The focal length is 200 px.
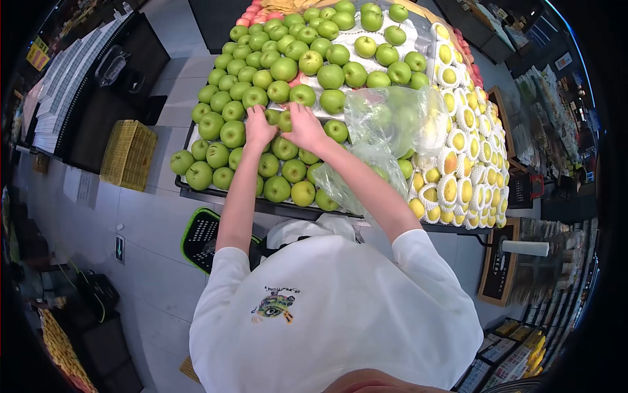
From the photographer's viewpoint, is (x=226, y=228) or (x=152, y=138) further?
(x=152, y=138)

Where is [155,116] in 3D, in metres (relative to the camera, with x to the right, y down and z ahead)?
(-1.493, -0.683, 1.537)

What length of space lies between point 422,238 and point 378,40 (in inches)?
24.86

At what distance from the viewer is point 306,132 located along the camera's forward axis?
45.6cm

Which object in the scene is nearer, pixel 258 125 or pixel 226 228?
pixel 226 228

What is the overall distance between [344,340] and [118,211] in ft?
7.088

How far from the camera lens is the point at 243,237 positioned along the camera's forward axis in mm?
406

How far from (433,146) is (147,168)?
2023mm

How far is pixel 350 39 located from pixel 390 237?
25.00 inches

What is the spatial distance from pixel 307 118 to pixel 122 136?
1755mm

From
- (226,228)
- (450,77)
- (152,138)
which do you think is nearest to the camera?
(226,228)

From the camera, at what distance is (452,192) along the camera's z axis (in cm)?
52.7

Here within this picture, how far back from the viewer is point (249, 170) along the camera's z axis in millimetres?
460

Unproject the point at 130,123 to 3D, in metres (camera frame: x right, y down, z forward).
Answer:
(-1.511, -0.535, 1.202)

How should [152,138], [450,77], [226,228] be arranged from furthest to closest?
1. [152,138]
2. [450,77]
3. [226,228]

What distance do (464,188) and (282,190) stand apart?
612 mm

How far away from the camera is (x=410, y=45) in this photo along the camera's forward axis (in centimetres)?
53.2

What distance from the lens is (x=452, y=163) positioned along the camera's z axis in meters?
0.537

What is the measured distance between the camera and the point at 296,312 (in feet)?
0.788

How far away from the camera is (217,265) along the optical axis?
0.328m

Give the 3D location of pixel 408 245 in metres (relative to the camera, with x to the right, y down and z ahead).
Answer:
(0.185, 0.108, 0.313)

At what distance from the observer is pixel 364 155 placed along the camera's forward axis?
19.55 inches
